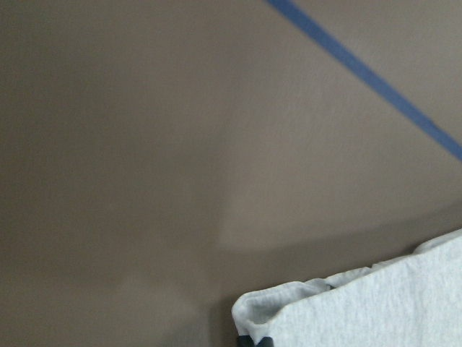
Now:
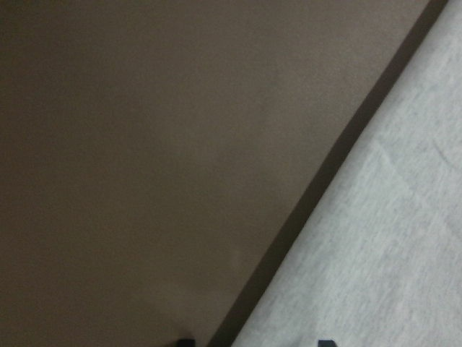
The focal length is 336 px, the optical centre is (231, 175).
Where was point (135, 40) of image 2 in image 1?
out of view
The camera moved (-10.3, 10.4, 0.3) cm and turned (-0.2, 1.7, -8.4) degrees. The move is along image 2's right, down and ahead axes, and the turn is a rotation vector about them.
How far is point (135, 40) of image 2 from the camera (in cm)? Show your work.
Same point in image 1: out of view, so can't triangulate
Depth ~ 12.5 cm
